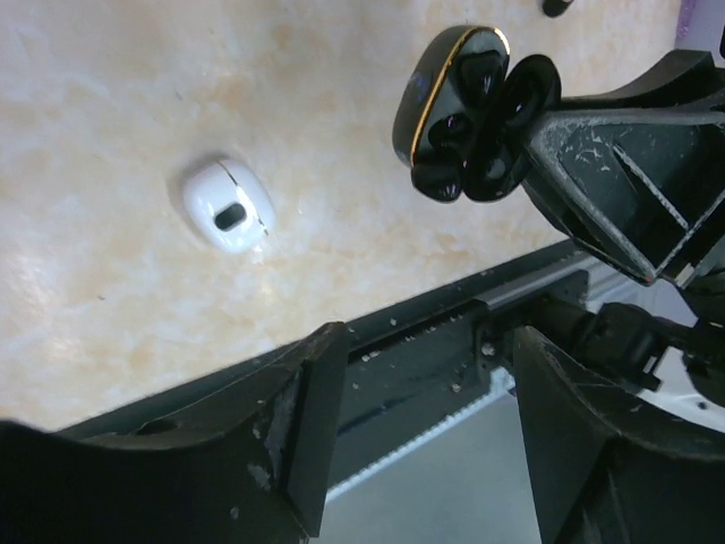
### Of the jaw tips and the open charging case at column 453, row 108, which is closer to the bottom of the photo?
the jaw tips

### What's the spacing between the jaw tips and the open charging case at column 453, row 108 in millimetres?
77 millimeters

